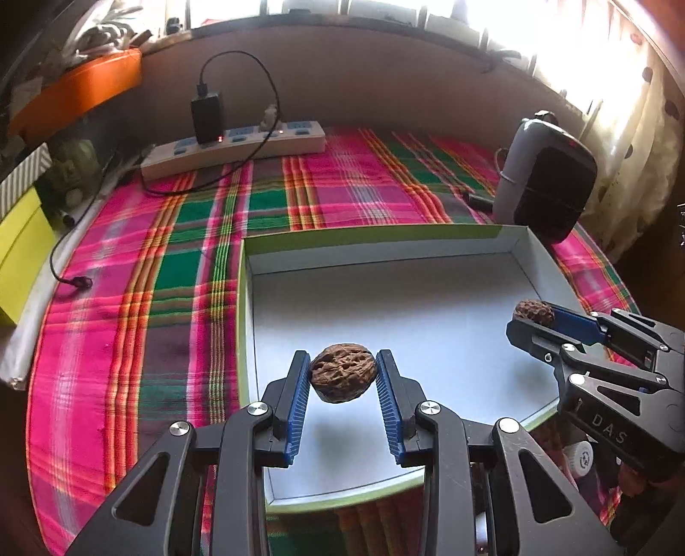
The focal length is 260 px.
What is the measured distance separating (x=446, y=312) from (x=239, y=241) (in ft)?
0.544

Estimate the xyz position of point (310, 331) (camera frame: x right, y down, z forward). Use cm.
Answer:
(-1.9, 2.4, 15.6)

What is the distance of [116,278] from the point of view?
16.3 cm

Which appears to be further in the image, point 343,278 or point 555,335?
point 343,278

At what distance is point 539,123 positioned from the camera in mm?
158

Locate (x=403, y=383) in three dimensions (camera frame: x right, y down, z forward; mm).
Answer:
(23, 34, 92)

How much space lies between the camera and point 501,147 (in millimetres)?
464

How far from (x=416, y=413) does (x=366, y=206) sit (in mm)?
205

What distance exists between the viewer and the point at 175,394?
0.402 ft

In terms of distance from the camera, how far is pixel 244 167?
0.281m

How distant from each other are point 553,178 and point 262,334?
0.950 ft

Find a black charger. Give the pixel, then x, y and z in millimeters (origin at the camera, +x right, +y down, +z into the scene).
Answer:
[207,113], at (-168, -222, 244)

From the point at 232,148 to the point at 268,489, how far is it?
339 mm

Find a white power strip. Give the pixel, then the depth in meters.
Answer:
(235, 147), 0.273 meters

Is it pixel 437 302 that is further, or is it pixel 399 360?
pixel 437 302

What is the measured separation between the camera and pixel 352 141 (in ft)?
1.153

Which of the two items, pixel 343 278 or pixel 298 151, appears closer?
pixel 343 278

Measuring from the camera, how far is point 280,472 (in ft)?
0.347

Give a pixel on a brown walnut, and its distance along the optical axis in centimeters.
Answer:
(343,378), 10.5 centimeters

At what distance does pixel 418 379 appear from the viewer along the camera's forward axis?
0.469 ft
